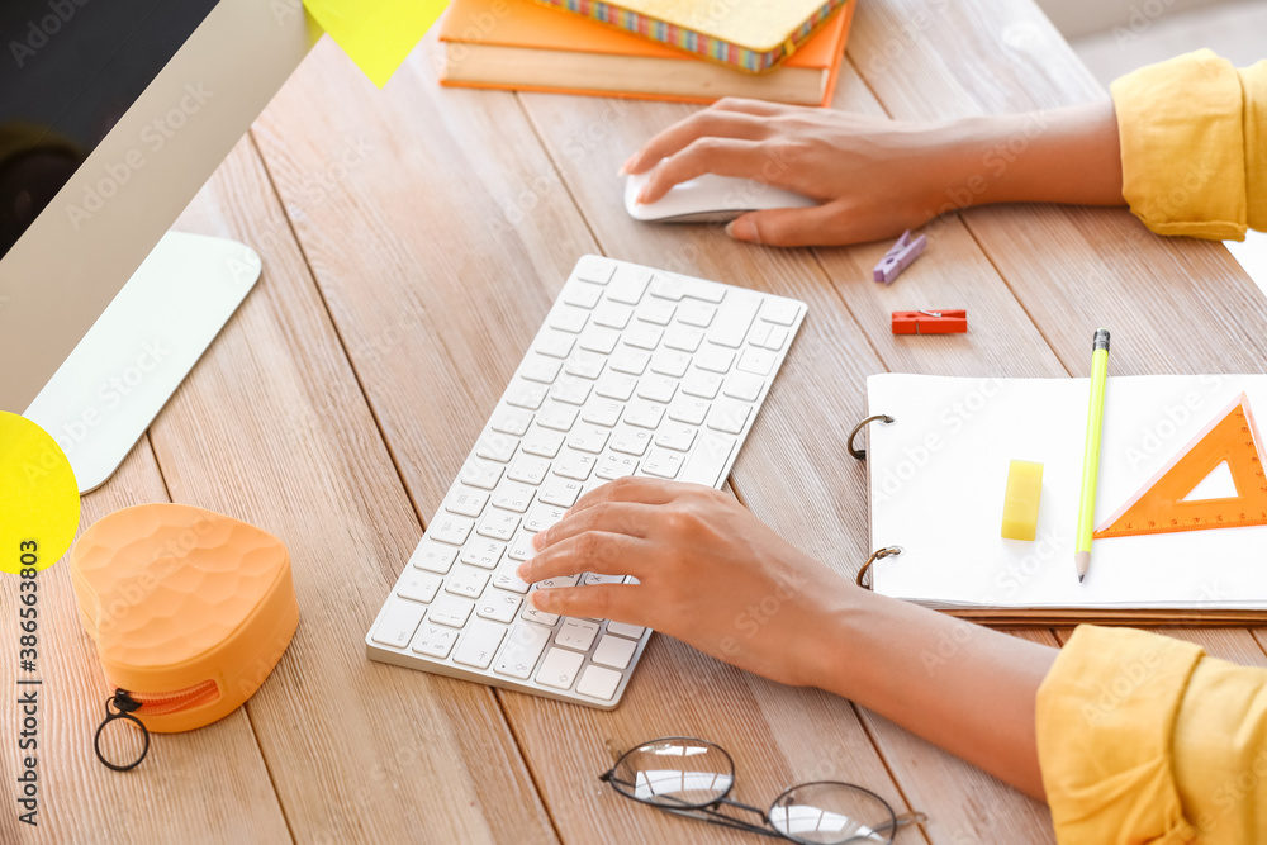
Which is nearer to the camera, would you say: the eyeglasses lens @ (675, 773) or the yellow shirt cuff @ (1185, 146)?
eyeglasses lens
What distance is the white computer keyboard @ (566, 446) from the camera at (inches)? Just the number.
35
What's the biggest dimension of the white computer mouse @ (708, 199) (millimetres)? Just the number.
110
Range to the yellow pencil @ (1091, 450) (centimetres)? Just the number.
86
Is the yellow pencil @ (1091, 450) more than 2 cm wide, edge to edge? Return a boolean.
False
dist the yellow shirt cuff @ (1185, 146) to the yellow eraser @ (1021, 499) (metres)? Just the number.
0.26
